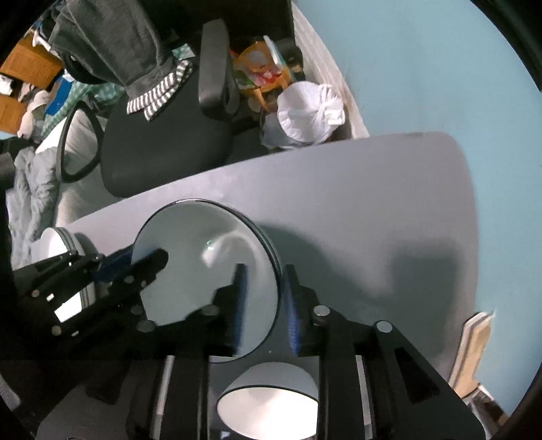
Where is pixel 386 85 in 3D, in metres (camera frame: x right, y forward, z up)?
(0.223, 0.270, 0.240)

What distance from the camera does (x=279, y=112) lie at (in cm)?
56.7

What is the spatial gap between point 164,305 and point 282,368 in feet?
0.425

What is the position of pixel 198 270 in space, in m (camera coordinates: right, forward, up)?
(-0.050, 0.157, -0.041)

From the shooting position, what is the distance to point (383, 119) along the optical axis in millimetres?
338

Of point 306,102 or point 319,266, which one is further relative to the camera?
point 306,102

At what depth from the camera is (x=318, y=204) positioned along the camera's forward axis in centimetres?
18.5

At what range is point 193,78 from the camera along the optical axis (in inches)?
17.87

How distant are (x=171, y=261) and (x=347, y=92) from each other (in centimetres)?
57.2

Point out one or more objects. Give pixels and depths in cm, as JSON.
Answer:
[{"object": "grey table", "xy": [373, 190], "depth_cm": 17.6}]

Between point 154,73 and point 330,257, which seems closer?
point 330,257

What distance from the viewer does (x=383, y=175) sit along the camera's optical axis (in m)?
0.173

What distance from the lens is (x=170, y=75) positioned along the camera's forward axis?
1.421ft

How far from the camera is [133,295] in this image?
0.102 meters

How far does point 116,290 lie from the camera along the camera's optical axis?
9.7cm

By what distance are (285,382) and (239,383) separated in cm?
4.4

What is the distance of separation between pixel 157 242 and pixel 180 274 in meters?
0.032

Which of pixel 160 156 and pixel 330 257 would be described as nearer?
pixel 330 257
